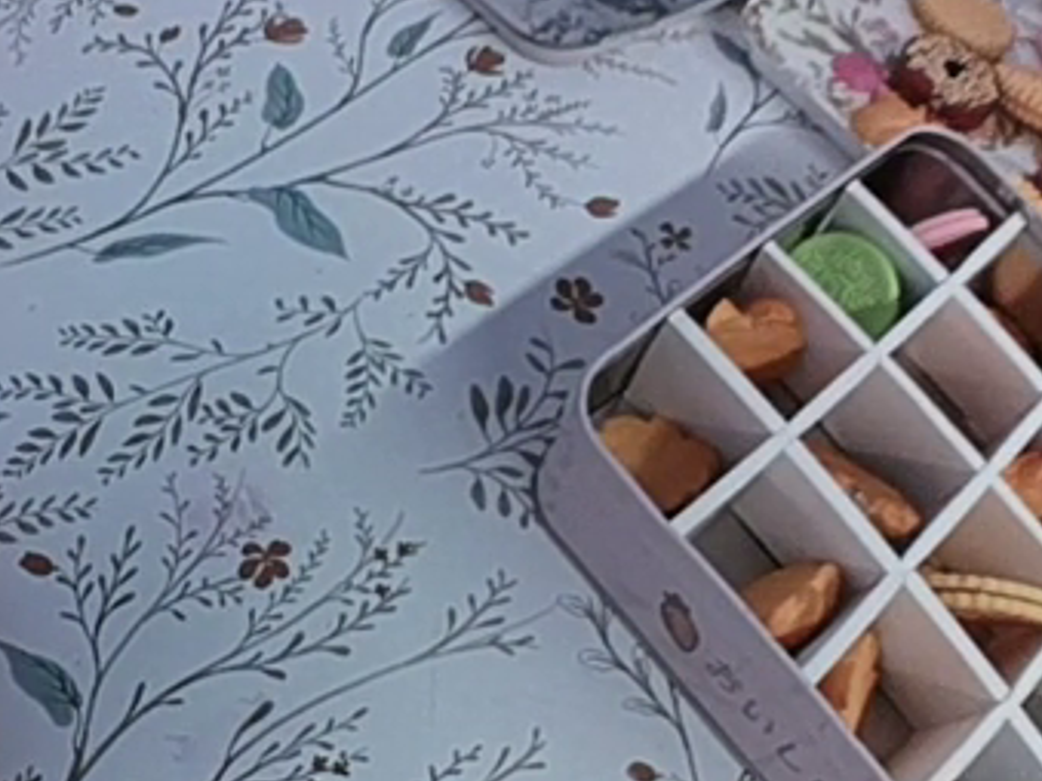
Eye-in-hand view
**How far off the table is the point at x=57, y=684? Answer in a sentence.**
Its height is 0mm.

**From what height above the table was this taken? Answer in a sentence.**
The camera is at 274mm.

